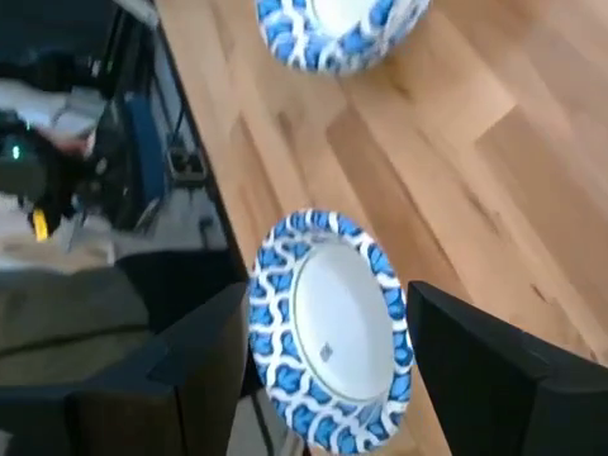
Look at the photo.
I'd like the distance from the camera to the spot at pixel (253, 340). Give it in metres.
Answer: Maybe 0.382 m.
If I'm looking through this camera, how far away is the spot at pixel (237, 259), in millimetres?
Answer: About 486 mm.
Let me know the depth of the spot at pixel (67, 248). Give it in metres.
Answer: It's about 1.636 m away.
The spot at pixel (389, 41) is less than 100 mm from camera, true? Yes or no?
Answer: no
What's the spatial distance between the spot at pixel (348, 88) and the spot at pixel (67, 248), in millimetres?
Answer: About 1647 mm apart.
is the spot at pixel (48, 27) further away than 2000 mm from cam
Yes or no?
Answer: yes
